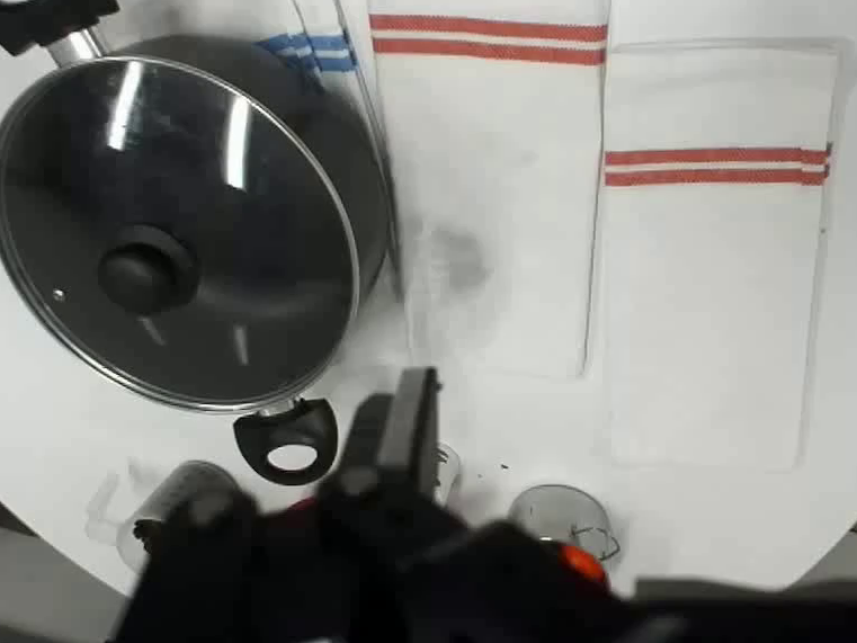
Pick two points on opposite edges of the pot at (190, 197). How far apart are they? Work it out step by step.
Real size ≈ 23.9 cm
Opposite edges: (67, 347), (257, 47)
Size in the image = √((257 − 67)² + (347 − 47)²) = 355 px
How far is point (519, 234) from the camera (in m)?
0.592
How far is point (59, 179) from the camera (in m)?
0.509
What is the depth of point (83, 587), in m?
1.402
